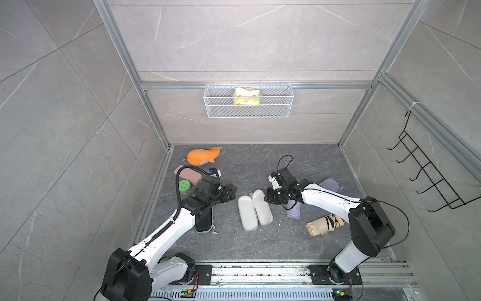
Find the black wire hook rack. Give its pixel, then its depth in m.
(425, 166), 0.690 m
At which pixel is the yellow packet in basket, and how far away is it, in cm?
(243, 95), 88.8 cm
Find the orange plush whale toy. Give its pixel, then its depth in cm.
(196, 157), 109.1 cm
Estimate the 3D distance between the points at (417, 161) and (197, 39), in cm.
103.7
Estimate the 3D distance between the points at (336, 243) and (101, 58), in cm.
124.8
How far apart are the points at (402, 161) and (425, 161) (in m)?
0.079
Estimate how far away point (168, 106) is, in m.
1.045
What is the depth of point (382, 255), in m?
0.809
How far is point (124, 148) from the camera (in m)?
0.850
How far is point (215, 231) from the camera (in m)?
0.852
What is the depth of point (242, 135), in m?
1.217
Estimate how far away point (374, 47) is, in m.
0.816
